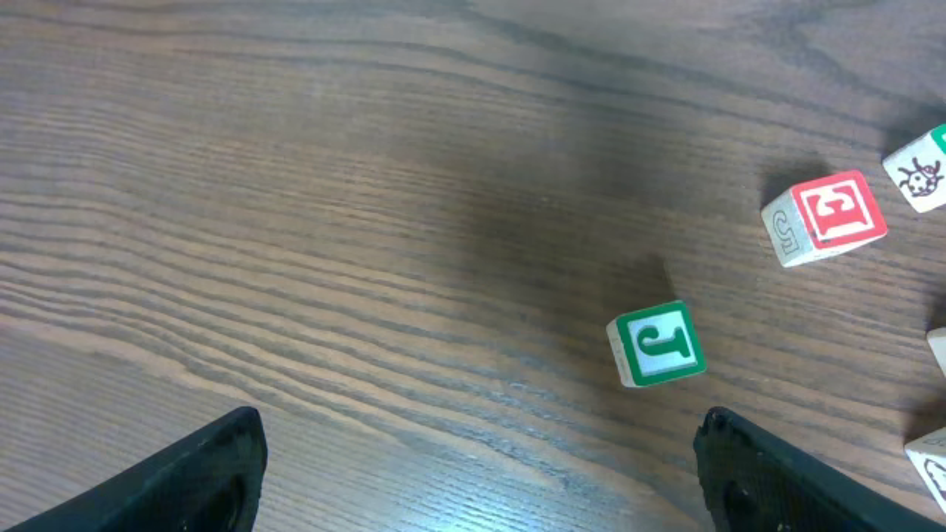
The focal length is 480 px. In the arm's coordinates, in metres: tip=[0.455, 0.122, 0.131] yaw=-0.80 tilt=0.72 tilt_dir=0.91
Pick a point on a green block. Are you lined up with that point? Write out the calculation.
Green block: at (652, 333)
Where the gripper would land if it went straight down: (507, 412)
Error right in the image ~ 0.062 m
Error up in the image ~ 0.033 m
Image right, in the arm's axes = (cos(yaw), sin(yaw)) = (cos(-0.80), sin(-0.80)) = (0.697, -0.717)
Image up, in the arm's axes = (-sin(yaw), cos(yaw)) = (0.717, 0.697)
Move = error right * image right + error up * image up = 0.062 * (0.697, -0.717) + 0.033 * (0.717, 0.697) = (0.067, -0.021) m
Goal = tip + move = (0.455, 0.122) + (0.067, -0.021) = (0.522, 0.101) m
Length of the move = sqrt(0.067**2 + (-0.021)**2) = 0.070 m
Lined up (within 0.02 m)? 0.070 >= 0.02, so no
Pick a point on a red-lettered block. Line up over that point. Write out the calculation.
Red-lettered block: at (822, 219)
Where the gripper would land if it went straight down: (507, 412)
Error right in the image ~ 0.133 m
Error up in the image ~ 0.080 m
Image right, in the arm's axes = (cos(yaw), sin(yaw)) = (cos(-0.80), sin(-0.80)) = (0.697, -0.717)
Image up, in the arm's axes = (-sin(yaw), cos(yaw)) = (0.717, 0.697)
Move = error right * image right + error up * image up = 0.133 * (0.697, -0.717) + 0.080 * (0.717, 0.697) = (0.150, -0.040) m
Goal = tip + move = (0.455, 0.122) + (0.150, -0.040) = (0.605, 0.082) m
Length of the move = sqrt(0.150**2 + (-0.040)**2) = 0.155 m
Lined up already (within 0.02 m)? 0.155 >= 0.02, so no
